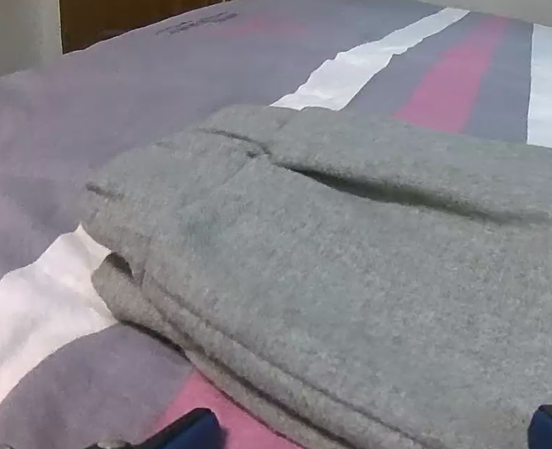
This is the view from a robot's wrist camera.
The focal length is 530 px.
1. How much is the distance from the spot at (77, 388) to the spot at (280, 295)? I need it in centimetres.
7.7 centimetres
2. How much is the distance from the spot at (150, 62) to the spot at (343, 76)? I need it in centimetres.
20.1 centimetres
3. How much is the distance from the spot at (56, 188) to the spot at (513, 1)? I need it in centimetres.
160.1 centimetres
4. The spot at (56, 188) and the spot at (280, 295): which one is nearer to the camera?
the spot at (280, 295)
